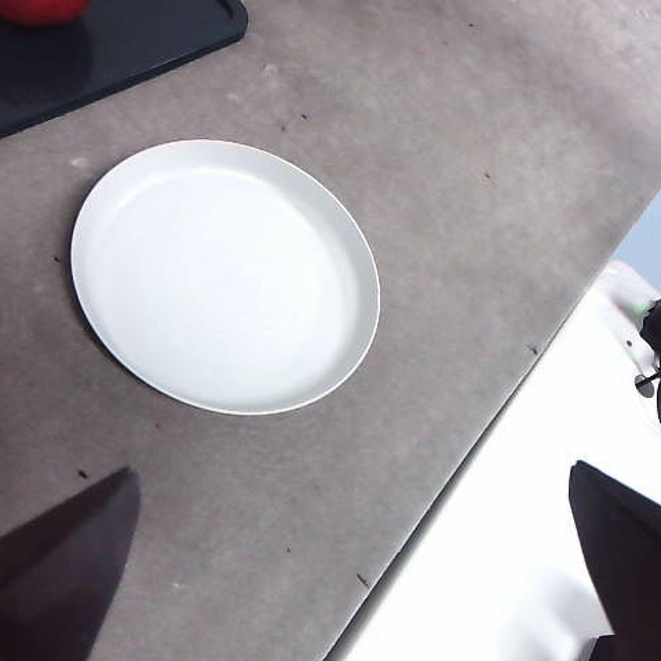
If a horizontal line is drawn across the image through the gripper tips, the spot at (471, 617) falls below it.
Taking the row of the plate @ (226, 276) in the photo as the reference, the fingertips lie below it.
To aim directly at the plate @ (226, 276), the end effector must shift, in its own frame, down.
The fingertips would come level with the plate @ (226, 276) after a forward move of 0.273 meters.
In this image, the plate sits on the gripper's left.
